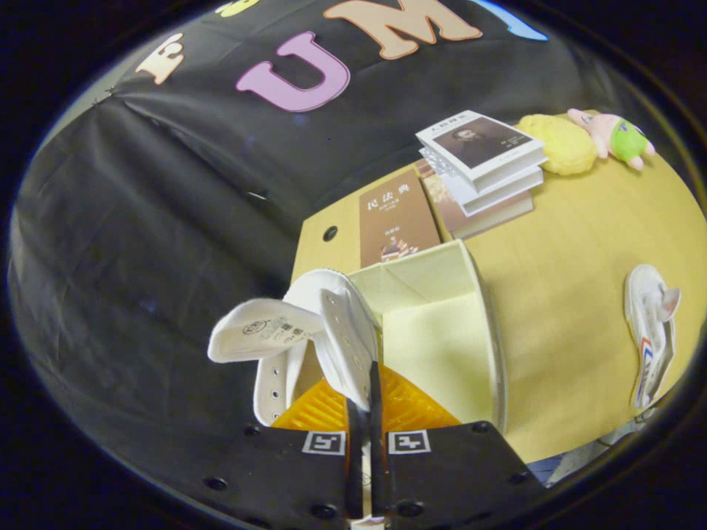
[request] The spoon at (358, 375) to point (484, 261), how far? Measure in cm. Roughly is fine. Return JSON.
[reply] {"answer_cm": null}
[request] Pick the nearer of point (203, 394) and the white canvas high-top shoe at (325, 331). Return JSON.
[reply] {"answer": "white canvas high-top shoe at (325, 331)"}
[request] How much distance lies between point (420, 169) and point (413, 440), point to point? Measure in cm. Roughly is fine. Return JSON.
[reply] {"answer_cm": 61}
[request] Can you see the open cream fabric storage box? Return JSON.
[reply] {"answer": true}
